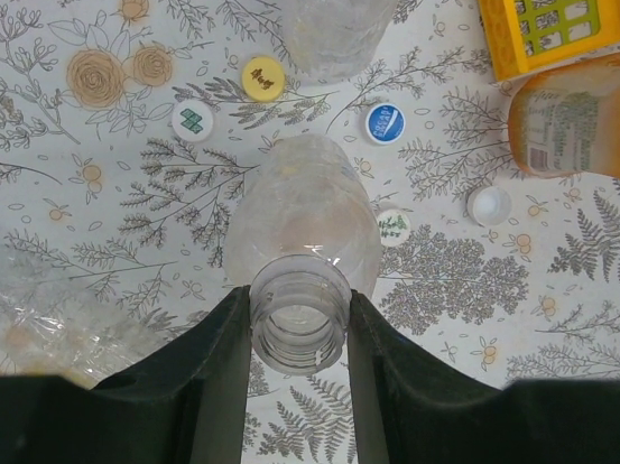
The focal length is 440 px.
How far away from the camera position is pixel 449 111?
323mm

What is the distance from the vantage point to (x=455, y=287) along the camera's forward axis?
35.0cm

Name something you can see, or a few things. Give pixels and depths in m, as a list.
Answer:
- uncapped bottle (302, 228): 0.156 m
- blue cap (382, 123): 0.308 m
- orange bottle (594, 114): 0.217 m
- white cap (490, 205): 0.329 m
- yellow toy (566, 14): 0.312 m
- yellow cap (262, 77): 0.301 m

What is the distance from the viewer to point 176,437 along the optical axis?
0.059 meters

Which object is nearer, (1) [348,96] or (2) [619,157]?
(2) [619,157]

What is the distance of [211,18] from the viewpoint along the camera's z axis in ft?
0.993

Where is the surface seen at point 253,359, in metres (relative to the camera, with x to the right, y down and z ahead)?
(-0.046, 0.103, 0.353)

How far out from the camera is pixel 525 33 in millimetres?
314

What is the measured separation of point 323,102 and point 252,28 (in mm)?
69

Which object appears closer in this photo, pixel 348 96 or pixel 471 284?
pixel 348 96

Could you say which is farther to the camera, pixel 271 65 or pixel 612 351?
pixel 612 351

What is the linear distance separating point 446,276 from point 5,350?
327 mm

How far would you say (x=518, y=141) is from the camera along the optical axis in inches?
11.79

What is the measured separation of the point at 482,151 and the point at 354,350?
10.06 inches

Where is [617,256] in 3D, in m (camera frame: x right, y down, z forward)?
(0.247, 0.020, 0.352)

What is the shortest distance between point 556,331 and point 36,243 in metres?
0.420

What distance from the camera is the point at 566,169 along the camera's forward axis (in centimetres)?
24.2

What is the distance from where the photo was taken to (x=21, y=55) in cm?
30.1
